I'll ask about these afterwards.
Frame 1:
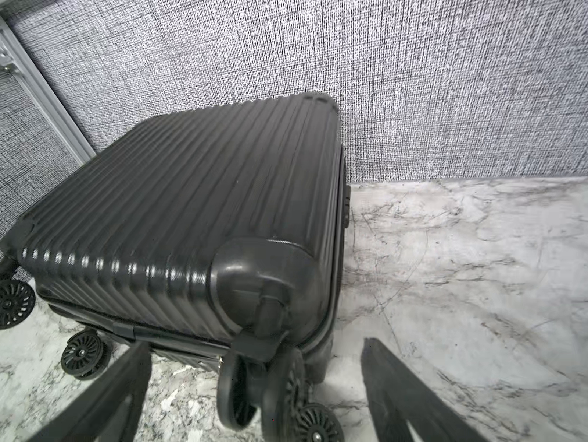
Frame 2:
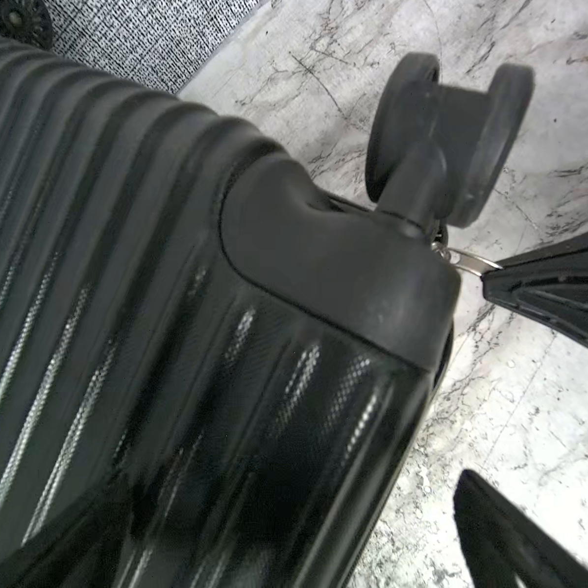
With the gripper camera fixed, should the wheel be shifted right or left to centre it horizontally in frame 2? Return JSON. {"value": "left"}
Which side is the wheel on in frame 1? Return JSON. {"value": "left"}
